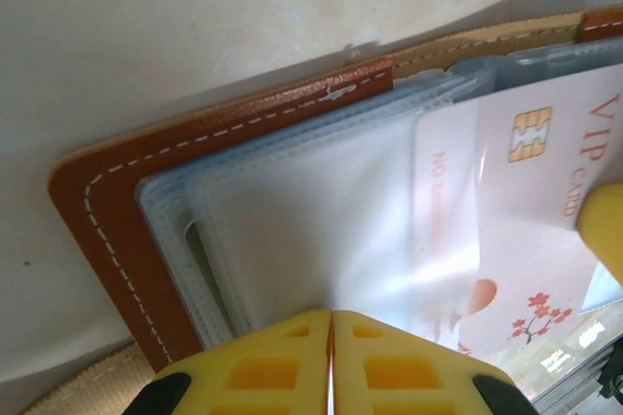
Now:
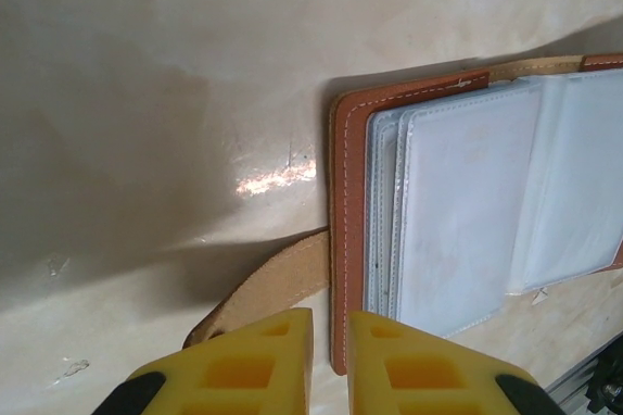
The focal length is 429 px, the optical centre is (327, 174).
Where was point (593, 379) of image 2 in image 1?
[607, 365]
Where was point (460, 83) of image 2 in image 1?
[332, 93]
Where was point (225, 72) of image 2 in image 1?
out of view
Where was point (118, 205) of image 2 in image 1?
out of view
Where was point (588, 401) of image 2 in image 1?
[601, 387]
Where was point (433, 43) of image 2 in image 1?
[258, 31]
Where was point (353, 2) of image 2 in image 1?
out of view
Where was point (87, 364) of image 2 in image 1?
out of view
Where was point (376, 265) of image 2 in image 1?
hidden
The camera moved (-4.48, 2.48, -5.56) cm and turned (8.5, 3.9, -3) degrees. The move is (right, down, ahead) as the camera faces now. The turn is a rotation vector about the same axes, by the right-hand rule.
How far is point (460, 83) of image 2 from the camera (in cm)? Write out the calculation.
In image 1: (332, 93)
Lens distortion: small
Corrected for the turn = (332, 93) rotated by (-8.5, -3.9, 3) degrees = (305, 157)
Disparity in x = 305 - 460 = -155 px
Pixels from centre = 305 - 327 = -22 px
Depth = (focal length * move right - pixels from centre * move ahead) / disparity = (429 * (-4.48) - (-22) * (-5.56)) / (-155) = (-1921.92 - 122.32) / (-155) = -2044.24 / (-155) = 13.2 cm
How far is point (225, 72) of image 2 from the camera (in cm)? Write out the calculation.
In image 1: out of view, so can't triangulate
Depth by eye ~ 9.5 cm
